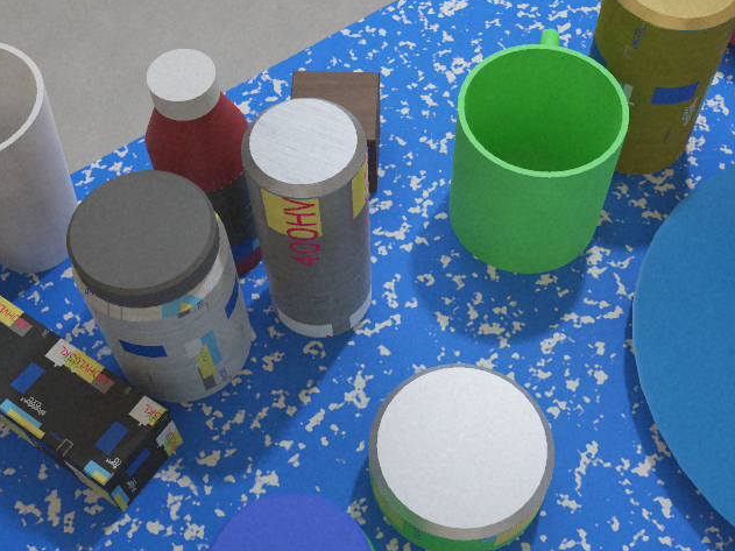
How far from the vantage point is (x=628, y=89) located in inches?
20.37

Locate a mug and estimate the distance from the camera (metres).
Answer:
(534,131), 0.566 metres

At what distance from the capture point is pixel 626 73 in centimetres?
51.0

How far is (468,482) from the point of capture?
0.45 metres

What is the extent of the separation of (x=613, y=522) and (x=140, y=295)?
242 mm

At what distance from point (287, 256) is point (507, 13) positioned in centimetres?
27.2

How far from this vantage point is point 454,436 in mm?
462

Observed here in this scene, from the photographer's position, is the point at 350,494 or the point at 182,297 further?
the point at 350,494

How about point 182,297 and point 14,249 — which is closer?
point 182,297

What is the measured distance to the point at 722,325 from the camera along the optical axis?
52.0 centimetres

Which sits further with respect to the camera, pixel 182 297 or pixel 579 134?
pixel 579 134

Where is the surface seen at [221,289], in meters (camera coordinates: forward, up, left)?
(0.448, -0.006, 0.064)

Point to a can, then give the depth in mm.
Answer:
(663, 61), 493 mm

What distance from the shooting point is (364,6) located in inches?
61.00

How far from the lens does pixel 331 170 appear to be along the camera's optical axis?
417mm

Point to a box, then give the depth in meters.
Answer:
[15,367], 0.480 meters

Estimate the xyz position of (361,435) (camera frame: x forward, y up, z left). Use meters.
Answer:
(0.501, -0.079, 0.003)

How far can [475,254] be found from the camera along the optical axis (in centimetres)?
54.9

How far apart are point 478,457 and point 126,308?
6.62 inches

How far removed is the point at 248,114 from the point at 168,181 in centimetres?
17.1
